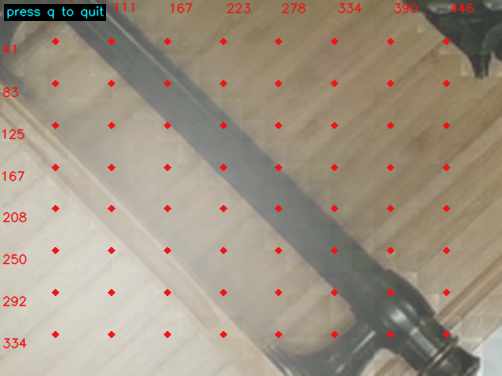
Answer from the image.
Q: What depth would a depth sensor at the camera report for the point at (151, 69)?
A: About 39.1 cm.
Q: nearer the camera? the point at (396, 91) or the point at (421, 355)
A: The point at (421, 355).
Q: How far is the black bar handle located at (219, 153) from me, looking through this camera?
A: About 37.7 cm.
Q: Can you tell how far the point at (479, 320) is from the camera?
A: About 40.4 cm.
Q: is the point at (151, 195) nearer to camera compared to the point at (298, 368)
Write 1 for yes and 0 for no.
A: 0
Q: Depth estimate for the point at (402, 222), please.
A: About 41.9 cm.
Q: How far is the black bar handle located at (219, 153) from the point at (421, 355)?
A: About 12.4 cm.
